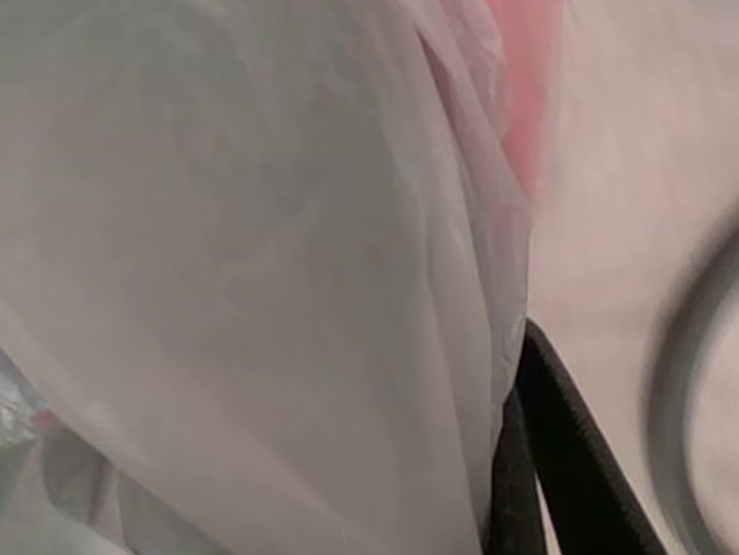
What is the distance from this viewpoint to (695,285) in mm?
395

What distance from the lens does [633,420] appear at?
0.419 meters

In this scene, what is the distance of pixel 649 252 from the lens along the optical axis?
0.392 m

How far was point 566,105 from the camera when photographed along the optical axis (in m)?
0.371

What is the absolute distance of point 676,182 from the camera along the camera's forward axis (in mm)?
382

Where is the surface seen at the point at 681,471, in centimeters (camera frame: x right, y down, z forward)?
(13.4, 8.4, 42.0)

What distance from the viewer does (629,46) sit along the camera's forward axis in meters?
0.364

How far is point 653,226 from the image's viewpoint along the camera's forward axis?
1.274 ft

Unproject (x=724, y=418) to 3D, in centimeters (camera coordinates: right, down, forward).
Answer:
(15.1, 6.0, 41.7)

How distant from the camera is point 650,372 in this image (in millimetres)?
410

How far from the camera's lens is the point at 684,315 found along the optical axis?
399 mm
